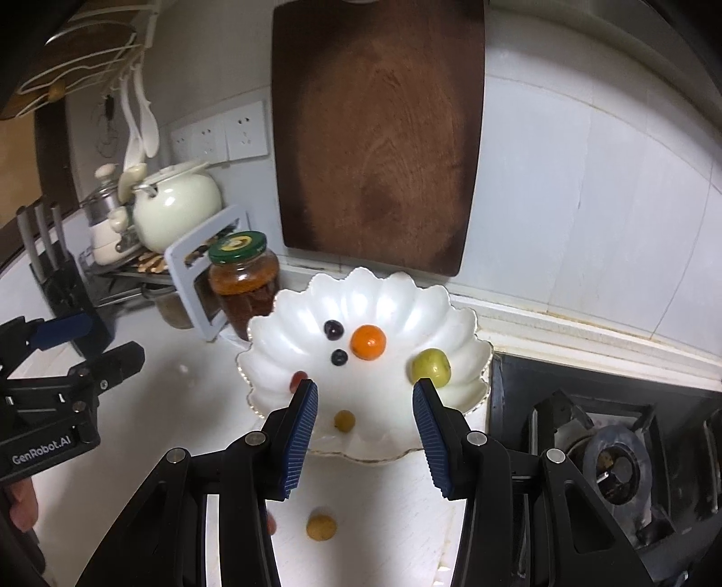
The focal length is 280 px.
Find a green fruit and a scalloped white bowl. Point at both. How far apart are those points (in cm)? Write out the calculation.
Green fruit: pixel (429, 363), depth ≈ 29.4 cm
Scalloped white bowl: pixel (417, 319), depth ≈ 39.2 cm
Difference in the image plane ≈ 4.6 cm
Depth difference = 39.2 - 29.4 = 9.8 cm
Straight-line distance = √(difference in the image plane² + depth difference²) = √(4.6² + 9.8²) = 10.8 cm
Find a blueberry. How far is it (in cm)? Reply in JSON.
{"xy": [334, 328], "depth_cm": 37.4}
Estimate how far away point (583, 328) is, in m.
0.339
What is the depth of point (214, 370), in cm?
34.8
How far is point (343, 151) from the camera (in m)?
0.301
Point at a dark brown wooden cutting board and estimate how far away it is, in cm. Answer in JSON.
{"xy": [377, 90], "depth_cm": 24.0}
